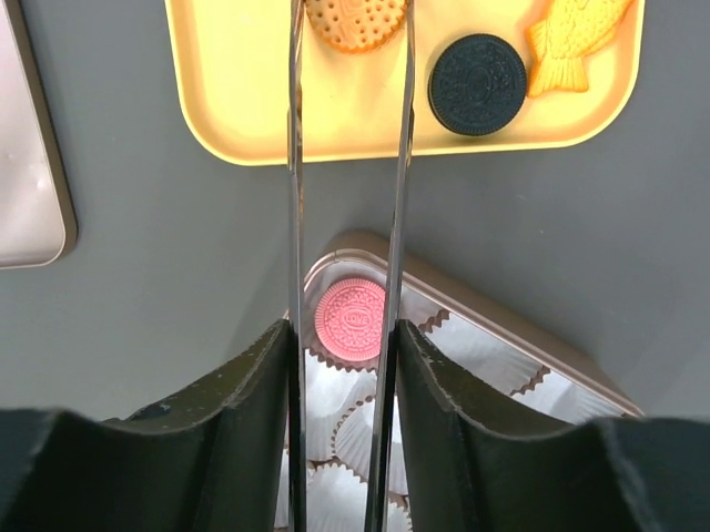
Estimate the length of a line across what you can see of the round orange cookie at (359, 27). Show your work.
True span ≈ 4.3 cm
Edges: (312, 27), (402, 27)
Apparent span = 402 − 312 = 90 px
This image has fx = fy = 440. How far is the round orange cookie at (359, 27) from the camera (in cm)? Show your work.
Distance = focal length × true span / apparent span = 440 × 4.3 / 90 = 21.0 cm
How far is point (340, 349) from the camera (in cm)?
23.1
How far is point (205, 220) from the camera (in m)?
0.246
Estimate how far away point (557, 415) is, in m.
0.236
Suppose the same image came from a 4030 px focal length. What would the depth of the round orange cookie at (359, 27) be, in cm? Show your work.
Distance = focal length × true span / apparent span = 4030 × 4.3 / 90 = 192.5 cm
